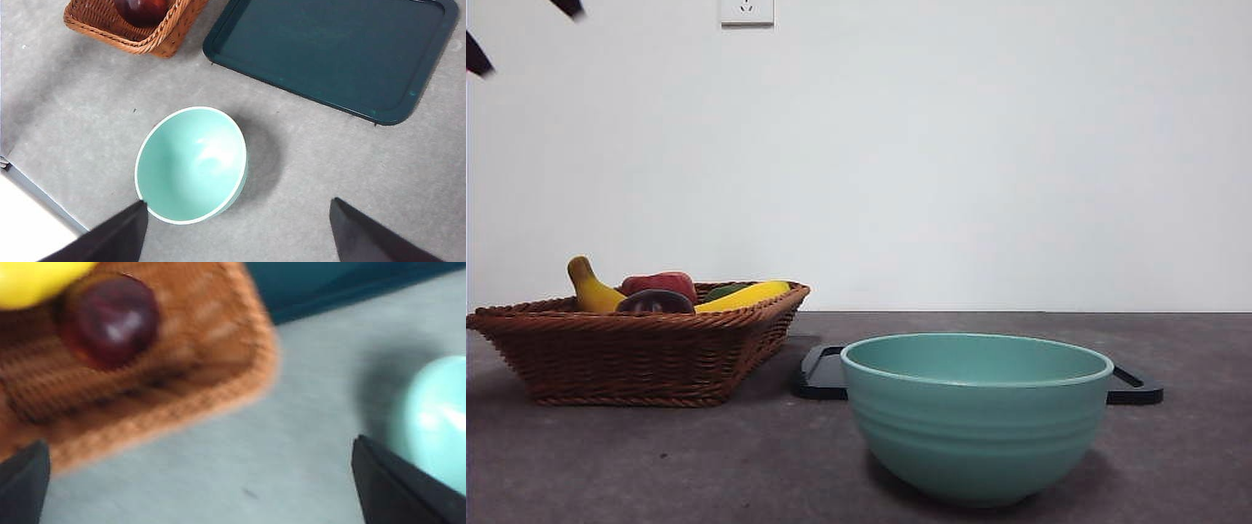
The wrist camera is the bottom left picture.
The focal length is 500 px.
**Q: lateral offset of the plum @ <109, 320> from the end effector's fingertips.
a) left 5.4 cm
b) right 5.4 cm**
a

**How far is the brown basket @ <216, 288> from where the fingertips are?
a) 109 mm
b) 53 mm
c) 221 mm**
c

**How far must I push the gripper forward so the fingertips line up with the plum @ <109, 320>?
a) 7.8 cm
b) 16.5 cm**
b

